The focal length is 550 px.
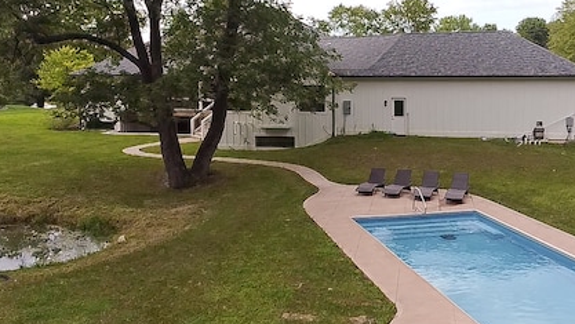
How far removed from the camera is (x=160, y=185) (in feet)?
67.3

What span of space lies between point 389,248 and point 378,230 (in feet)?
5.25

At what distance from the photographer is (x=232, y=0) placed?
57.9 ft

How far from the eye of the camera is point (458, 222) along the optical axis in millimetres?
14963

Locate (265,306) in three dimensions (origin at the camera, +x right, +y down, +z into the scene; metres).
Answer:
(-0.35, 2.34, 9.07)

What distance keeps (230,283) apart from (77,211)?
31.5 ft

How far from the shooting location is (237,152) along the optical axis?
87.0 ft

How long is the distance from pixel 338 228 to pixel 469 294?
13.7 feet

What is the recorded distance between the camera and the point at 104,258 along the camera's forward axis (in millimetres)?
13168

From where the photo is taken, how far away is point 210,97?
62.1 feet

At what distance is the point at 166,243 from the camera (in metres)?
13.7

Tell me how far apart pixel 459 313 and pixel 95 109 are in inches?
569

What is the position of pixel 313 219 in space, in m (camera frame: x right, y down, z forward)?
(0.70, 1.51, 14.55)

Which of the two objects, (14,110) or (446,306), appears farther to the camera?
(14,110)

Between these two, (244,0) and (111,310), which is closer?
(111,310)

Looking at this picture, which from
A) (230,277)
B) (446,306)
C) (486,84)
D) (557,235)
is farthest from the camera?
(486,84)

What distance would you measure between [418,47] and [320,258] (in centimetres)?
1970

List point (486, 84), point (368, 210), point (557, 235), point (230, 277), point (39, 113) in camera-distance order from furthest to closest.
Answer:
1. point (39, 113)
2. point (486, 84)
3. point (368, 210)
4. point (557, 235)
5. point (230, 277)

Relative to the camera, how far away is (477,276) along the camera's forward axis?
11.3m

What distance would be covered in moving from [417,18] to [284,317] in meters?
54.9

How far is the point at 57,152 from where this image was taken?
2654 centimetres

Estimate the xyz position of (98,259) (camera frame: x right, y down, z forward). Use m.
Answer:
(-4.38, 2.26, 13.09)

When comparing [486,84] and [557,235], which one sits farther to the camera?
[486,84]
